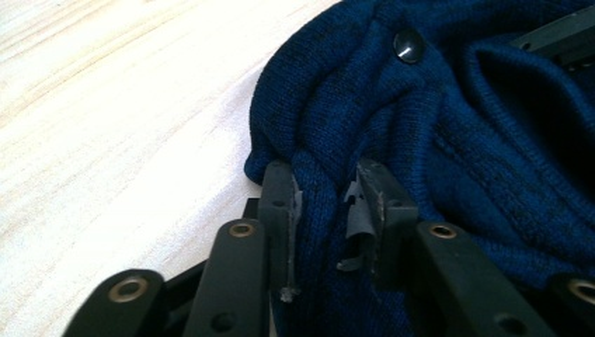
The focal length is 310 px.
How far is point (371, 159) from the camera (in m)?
0.09
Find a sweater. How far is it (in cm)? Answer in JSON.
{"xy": [493, 141], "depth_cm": 9.3}
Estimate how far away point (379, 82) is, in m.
0.10
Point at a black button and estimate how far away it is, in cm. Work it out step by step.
Position in the image: (409, 47)
Opposite edges: (401, 31), (416, 61)
Size in the image = √((416 - 401)² + (61 - 31)²) = 34 px
Actual size ≈ 1.2 cm
Depth = focal length × actual size / size in the image = 310 × 1.2 / 34 = 10.9 cm
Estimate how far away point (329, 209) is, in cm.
8.4
